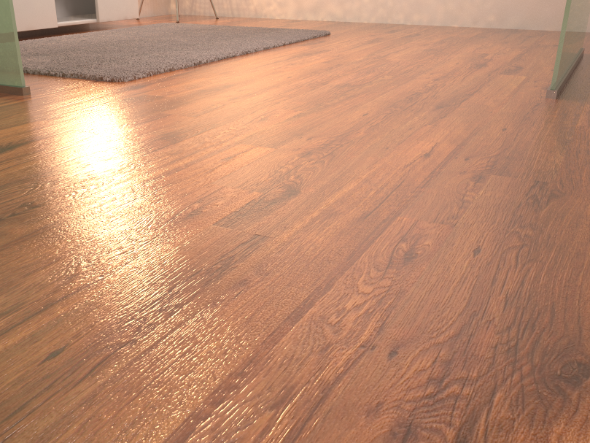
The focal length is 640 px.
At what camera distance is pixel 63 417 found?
0.62 metres

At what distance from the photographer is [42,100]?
6.94 feet

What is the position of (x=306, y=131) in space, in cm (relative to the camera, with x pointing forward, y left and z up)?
(176, -3, 24)

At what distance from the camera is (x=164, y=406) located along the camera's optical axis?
65 centimetres

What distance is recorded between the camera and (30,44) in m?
3.40

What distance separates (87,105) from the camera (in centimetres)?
205

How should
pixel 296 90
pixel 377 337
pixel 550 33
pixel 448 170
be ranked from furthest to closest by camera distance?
pixel 550 33, pixel 296 90, pixel 448 170, pixel 377 337

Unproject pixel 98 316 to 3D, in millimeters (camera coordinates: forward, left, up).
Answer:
(813, 254, -122)

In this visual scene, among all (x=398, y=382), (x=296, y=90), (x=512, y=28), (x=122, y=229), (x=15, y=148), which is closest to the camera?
(x=398, y=382)

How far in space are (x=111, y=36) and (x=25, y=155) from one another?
2.48m

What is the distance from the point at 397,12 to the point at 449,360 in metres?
4.51

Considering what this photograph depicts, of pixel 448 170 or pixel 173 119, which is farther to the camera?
pixel 173 119

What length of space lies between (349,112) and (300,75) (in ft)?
2.35

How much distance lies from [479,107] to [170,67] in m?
1.30

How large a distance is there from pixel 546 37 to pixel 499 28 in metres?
0.57

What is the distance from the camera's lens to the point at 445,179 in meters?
1.38

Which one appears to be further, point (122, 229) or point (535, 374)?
point (122, 229)

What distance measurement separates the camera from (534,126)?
1.85 meters

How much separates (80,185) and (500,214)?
82 centimetres

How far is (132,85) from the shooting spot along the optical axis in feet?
7.88

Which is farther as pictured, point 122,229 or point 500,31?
point 500,31

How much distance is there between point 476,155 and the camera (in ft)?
5.11

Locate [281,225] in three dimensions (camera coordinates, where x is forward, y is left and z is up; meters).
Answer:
(1.12, 0.02, -0.01)
